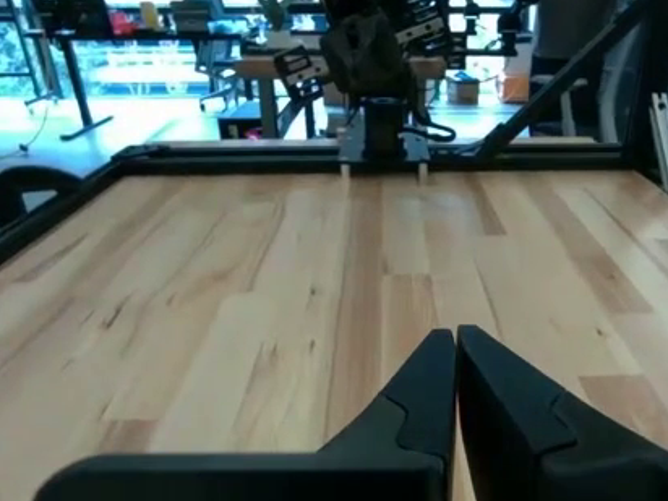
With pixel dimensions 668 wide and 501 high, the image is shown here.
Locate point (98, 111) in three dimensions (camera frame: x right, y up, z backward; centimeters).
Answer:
(-172.2, 103.0, -414.2)

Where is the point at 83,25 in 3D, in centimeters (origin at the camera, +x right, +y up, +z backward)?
(-166.4, 151.6, -378.1)

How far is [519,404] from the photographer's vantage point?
6.8cm

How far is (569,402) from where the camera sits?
0.067m

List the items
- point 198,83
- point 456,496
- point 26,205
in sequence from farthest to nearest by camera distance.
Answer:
point 198,83
point 26,205
point 456,496

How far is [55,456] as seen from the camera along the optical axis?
12.70 inches

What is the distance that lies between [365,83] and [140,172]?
0.393 m

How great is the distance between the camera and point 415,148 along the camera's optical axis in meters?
0.753

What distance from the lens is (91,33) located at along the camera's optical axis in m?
3.795

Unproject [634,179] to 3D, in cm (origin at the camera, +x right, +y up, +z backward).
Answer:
(42.8, 10.2, -70.0)

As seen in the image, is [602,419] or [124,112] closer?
[602,419]

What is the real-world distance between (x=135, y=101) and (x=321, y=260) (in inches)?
164.47

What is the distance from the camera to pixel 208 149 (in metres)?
0.822

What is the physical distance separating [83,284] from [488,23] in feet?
8.907

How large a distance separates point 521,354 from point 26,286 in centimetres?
43.2

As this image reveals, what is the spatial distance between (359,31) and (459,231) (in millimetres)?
235

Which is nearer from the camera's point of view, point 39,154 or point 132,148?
point 132,148

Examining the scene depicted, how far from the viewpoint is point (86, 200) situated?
690 mm

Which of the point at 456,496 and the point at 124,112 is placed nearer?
the point at 456,496

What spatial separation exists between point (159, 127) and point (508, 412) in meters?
3.919

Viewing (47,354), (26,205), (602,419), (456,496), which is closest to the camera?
(602,419)

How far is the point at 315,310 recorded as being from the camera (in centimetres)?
44.5

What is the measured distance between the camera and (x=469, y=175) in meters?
0.731
